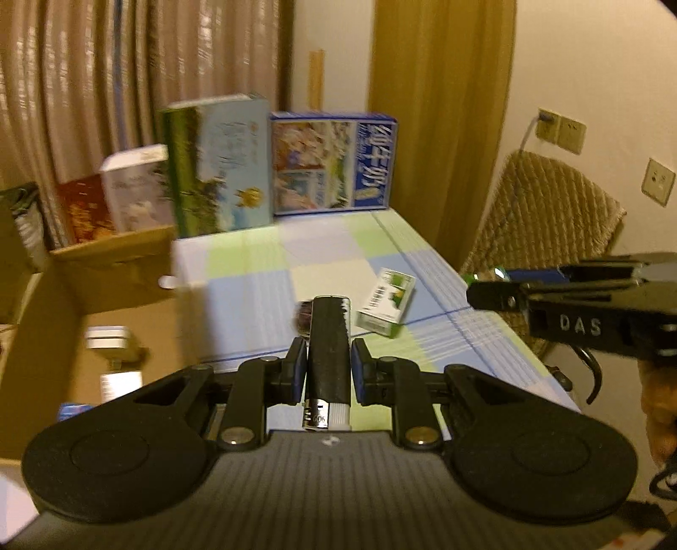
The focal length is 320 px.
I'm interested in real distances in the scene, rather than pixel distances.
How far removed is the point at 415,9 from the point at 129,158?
74.5 cm

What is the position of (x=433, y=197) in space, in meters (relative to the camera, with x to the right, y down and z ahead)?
(0.319, -0.220, 0.927)

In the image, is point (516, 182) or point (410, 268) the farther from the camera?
point (516, 182)

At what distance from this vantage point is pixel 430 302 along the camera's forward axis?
0.496 m

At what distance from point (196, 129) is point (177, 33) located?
3.409ft

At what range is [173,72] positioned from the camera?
3.578 feet

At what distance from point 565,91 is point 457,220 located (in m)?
0.585

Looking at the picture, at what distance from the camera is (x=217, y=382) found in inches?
3.48

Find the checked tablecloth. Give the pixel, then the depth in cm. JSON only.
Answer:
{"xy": [271, 258], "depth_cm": 57.5}

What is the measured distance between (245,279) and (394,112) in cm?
55.6

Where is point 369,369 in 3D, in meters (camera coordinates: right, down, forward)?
(0.013, 0.035, 0.105)

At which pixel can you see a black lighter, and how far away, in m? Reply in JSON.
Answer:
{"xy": [329, 351], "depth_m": 0.128}

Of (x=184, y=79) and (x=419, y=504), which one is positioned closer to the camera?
(x=419, y=504)

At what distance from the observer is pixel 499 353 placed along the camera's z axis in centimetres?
40.6

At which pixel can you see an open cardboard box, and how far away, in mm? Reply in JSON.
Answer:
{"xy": [106, 292], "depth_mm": 404}

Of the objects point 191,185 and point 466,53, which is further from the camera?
point 466,53

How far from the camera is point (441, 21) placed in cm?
60.1

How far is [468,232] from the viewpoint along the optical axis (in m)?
1.074

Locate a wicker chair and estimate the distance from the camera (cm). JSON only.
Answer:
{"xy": [546, 212], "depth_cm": 72.0}

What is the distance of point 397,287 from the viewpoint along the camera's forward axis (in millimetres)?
475

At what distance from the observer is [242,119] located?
0.515 meters
